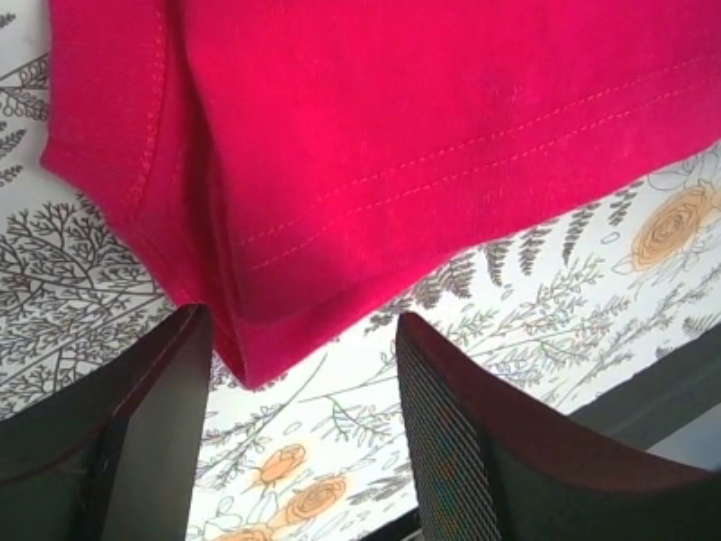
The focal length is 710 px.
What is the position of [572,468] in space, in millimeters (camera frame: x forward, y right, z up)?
(71, 20, -19)

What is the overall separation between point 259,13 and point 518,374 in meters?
0.217

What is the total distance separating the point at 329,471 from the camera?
271 mm

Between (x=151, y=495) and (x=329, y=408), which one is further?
(x=329, y=408)

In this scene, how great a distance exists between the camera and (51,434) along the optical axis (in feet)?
0.260

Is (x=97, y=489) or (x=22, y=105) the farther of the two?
(x=22, y=105)

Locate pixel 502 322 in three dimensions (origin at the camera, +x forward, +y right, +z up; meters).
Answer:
(0.263, 0.051, -0.019)

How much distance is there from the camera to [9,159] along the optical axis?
0.125 metres

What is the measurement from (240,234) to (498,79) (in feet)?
0.216

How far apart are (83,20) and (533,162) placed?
10.5cm

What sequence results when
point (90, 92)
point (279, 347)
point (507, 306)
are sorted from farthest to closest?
point (507, 306), point (279, 347), point (90, 92)

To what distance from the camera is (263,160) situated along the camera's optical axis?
0.137 metres

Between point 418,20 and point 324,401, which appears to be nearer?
point 418,20

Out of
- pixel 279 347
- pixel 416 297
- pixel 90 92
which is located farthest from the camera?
pixel 416 297

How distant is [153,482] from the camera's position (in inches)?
3.85

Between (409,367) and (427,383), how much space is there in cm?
1.7

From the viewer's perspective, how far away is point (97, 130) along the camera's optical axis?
0.123 m

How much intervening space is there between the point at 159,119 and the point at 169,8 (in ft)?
0.068

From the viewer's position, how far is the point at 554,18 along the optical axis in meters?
0.154

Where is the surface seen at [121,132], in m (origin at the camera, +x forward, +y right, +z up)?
(0.125, -0.044, 0.025)

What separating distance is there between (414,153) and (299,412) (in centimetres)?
11.0

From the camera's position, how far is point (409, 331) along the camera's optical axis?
12.9cm

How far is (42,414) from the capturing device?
86 millimetres
